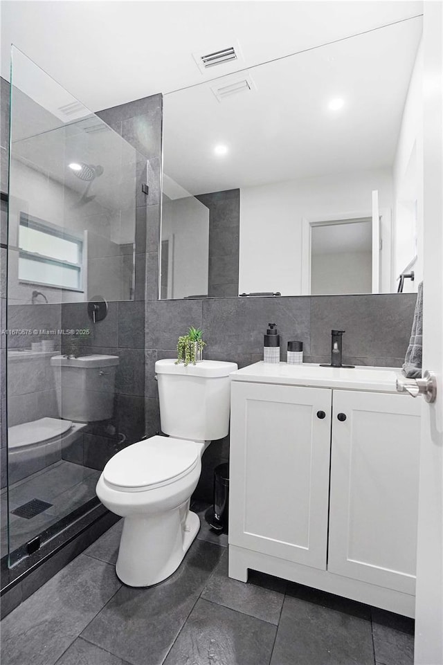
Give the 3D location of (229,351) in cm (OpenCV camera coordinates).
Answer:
(4, 10, 181)

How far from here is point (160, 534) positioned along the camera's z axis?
4.32 ft

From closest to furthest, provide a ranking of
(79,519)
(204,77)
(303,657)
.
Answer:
(303,657) < (79,519) < (204,77)

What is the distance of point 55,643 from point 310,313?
1574 millimetres

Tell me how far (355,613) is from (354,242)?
151 centimetres

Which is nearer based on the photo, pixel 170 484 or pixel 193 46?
pixel 170 484

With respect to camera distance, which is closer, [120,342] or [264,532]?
[264,532]

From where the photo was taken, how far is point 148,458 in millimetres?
1360

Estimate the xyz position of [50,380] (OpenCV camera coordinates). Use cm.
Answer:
(-77, 21, 147)

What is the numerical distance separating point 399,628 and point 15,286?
6.25 feet

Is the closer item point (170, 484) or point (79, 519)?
point (170, 484)

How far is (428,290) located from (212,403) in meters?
1.08

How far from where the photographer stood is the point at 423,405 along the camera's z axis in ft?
2.04

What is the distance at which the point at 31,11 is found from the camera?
1.52 metres

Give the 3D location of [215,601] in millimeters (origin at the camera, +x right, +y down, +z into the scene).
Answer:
(-22, 1003, 1224)

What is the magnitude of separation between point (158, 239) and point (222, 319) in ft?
2.19

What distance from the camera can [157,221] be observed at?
203 centimetres

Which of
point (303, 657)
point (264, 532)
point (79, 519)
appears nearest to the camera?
point (303, 657)

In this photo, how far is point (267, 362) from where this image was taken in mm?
1639

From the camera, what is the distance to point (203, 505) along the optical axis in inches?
72.7

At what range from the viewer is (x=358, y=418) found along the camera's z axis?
1.13 meters

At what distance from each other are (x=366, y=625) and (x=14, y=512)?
4.38ft

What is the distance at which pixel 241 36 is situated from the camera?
1573mm
